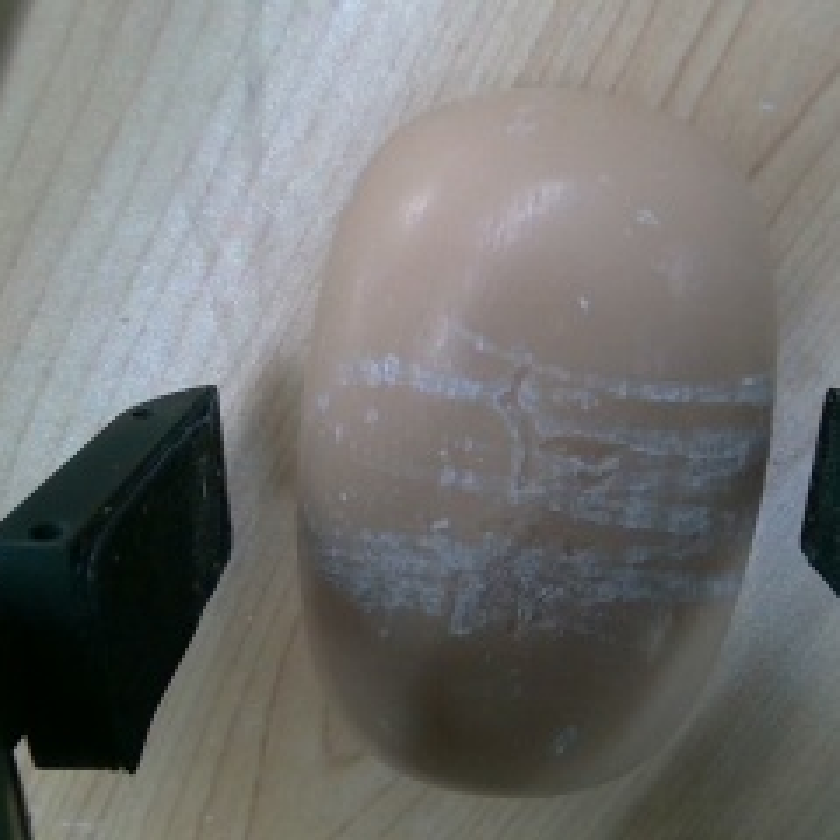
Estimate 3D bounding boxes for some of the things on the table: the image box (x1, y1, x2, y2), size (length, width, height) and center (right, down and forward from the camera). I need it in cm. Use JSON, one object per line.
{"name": "brown soap bar", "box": [298, 91, 777, 794], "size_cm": [8.4, 5.3, 2.8], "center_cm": [1.3, 0.4, 9.8]}

